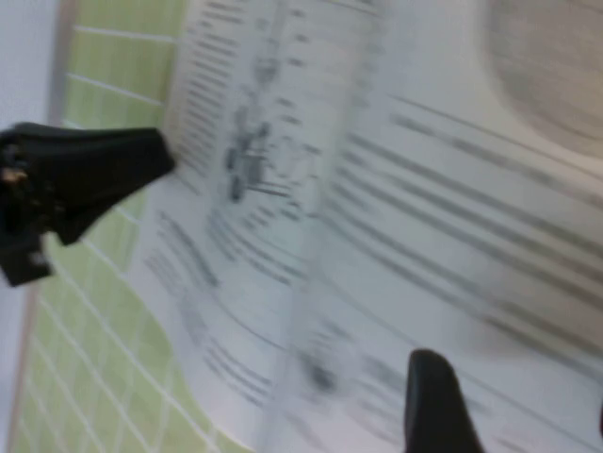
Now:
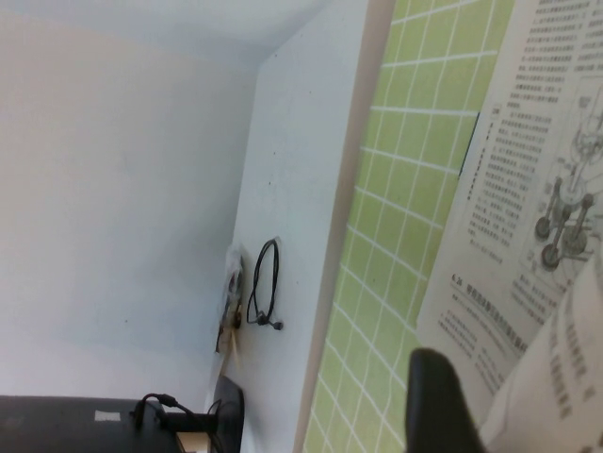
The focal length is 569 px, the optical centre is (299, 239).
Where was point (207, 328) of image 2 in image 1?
out of view
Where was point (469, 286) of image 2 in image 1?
[173, 222]
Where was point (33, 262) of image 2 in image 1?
out of view
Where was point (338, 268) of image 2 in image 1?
hidden
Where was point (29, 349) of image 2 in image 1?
out of view
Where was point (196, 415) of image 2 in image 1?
out of view
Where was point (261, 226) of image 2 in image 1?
out of view
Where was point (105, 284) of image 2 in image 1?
out of view
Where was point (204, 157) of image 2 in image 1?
out of view
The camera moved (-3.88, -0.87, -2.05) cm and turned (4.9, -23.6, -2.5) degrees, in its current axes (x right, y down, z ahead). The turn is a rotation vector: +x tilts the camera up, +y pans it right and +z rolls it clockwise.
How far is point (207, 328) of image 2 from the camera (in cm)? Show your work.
Match in image 1: out of view, so can't triangulate
Depth by eye ≈ 138.0 cm
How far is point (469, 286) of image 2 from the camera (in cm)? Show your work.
Match in image 1: (173, 222)
Lens distortion: small
Corrected for the turn = (173, 222) rotated by (-4.9, 23.6, 2.5) degrees = (411, 271)
Parallax in x = 411 − 469 = -58 px
Pixels from centre = 411 − 299 = 112 px
Depth = (focal length × move right − pixels from centre × move ahead) / parallax = (569 × (-3.88) − 112 × (-2.05)) / (-58) = (-2207.72 − (-229.6)) / (-58) = -1978.12 / (-58) = 34.1 cm
